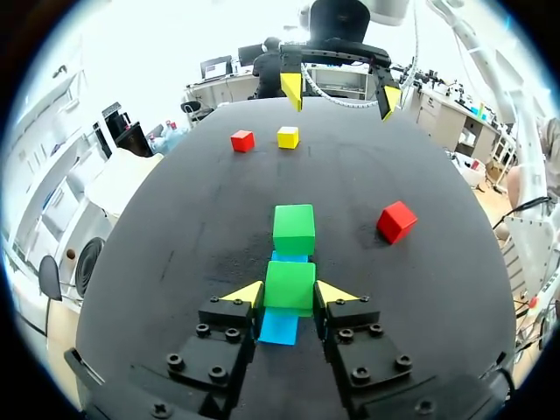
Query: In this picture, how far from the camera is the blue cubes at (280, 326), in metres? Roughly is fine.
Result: 0.12 metres
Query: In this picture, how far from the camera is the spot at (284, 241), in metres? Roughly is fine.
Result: 0.13 metres
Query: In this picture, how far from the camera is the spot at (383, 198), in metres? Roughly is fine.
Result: 0.23 metres
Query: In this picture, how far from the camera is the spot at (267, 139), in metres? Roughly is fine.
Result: 0.35 metres
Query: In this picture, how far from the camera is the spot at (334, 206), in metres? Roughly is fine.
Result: 0.22 metres
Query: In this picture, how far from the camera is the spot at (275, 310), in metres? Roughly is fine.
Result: 0.10 metres
